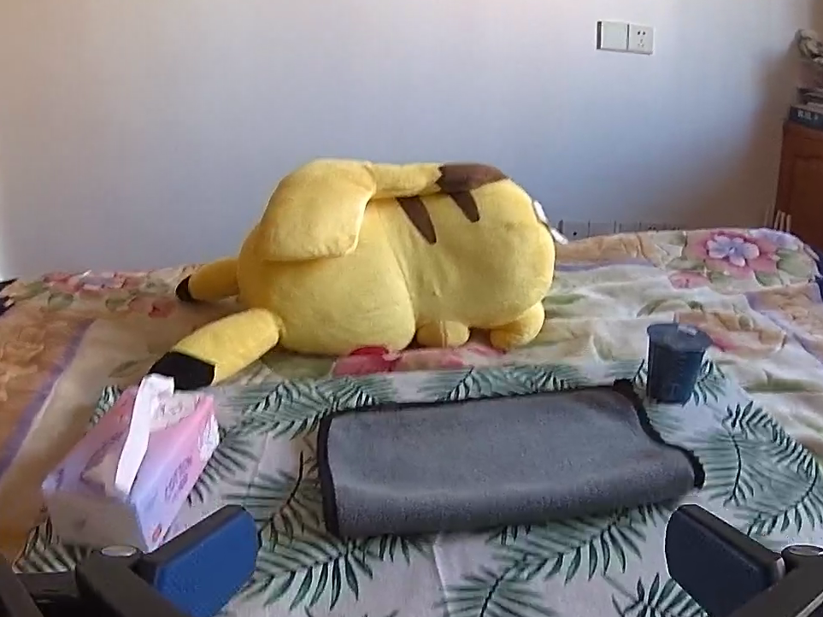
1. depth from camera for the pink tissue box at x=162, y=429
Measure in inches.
It's roughly 17.8 inches from the lens.
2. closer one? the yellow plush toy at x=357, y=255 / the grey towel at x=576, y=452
The grey towel.
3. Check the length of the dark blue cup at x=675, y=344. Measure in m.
I'd put the dark blue cup at x=675, y=344 at 0.079 metres.
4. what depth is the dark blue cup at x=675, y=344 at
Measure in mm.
Estimated at 600 millimetres.
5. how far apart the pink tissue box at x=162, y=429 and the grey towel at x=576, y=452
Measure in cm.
About 33.5 centimetres, straight-line.
